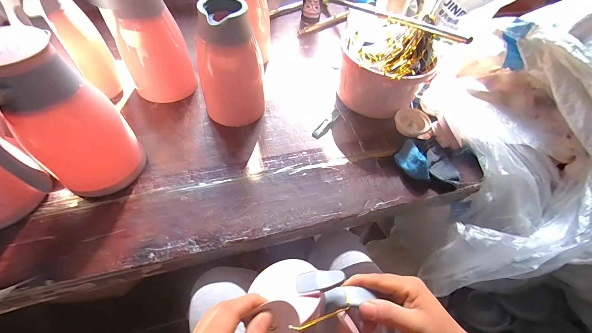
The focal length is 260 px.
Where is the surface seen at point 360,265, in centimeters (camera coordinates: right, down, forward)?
(11.9, 18.2, 47.8)

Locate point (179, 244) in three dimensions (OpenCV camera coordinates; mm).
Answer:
(-192, 129, 431)

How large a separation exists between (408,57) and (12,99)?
664mm

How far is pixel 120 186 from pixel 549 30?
1.020 m

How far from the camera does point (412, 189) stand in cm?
53.4

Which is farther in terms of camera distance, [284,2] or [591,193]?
[284,2]

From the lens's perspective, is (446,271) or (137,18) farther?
(446,271)

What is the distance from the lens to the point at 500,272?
1.667 ft

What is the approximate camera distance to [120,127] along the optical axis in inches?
17.15

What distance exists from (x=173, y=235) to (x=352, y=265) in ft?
1.046

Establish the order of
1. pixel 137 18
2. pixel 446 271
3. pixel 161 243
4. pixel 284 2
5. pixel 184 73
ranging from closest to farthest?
pixel 161 243
pixel 137 18
pixel 446 271
pixel 184 73
pixel 284 2

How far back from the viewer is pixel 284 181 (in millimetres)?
521

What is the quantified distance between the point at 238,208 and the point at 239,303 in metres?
0.257

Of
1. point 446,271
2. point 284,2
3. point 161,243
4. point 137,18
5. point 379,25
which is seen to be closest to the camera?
point 161,243

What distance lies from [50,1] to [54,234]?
15.95 inches

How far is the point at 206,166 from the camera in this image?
52.3cm

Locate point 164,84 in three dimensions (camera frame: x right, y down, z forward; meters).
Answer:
(-0.304, -0.190, 0.602)

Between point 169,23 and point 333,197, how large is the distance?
49.1 cm

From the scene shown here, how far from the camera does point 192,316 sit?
416 mm

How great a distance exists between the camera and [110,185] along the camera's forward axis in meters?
0.468

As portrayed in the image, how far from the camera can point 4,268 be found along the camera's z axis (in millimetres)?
390

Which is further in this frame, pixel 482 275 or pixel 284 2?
pixel 284 2

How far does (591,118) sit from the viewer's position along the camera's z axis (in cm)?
50.3
